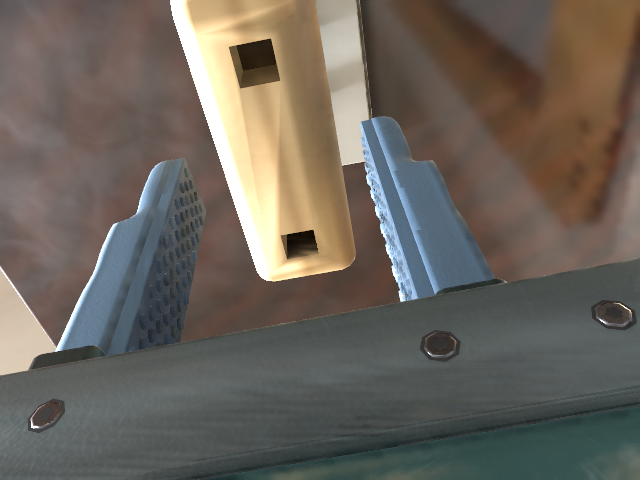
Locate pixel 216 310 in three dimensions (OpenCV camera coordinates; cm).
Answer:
(-7.8, 5.3, 37.6)

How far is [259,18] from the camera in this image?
0.128 meters

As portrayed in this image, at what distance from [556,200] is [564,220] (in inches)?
0.79

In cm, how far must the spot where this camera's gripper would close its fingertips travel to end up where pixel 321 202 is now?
2.1

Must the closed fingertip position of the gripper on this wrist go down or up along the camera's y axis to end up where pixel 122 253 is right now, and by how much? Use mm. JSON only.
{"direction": "down", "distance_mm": 25}

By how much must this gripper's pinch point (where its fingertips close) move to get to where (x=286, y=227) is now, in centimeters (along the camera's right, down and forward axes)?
(0.1, 1.8, 1.8)

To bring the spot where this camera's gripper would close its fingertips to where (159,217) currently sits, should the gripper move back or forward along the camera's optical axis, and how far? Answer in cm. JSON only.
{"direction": "back", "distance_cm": 2.9}

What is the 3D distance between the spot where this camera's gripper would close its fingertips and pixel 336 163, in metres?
0.019

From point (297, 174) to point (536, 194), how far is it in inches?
9.10

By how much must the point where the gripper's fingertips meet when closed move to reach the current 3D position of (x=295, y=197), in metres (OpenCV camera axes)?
(0.004, 0.008, 0.011)

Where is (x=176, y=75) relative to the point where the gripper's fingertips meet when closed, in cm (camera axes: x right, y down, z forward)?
(-6.5, -6.7, 11.7)

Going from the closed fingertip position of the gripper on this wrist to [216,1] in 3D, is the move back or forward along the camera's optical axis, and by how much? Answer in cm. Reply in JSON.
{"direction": "back", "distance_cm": 2.4}

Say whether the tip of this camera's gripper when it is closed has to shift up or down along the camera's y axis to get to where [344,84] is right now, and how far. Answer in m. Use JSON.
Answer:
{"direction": "up", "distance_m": 0.055}

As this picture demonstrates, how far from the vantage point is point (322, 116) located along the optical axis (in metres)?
0.146

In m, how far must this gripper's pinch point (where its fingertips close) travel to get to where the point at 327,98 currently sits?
0.025

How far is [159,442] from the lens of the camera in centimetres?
5.7

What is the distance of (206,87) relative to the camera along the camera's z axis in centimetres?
13.9

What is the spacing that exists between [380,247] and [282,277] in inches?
6.90

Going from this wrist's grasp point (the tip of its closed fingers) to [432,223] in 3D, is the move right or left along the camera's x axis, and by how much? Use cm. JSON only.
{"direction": "right", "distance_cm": 3.5}

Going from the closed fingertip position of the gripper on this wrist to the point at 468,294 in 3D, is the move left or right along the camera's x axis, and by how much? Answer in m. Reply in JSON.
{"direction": "right", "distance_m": 0.032}
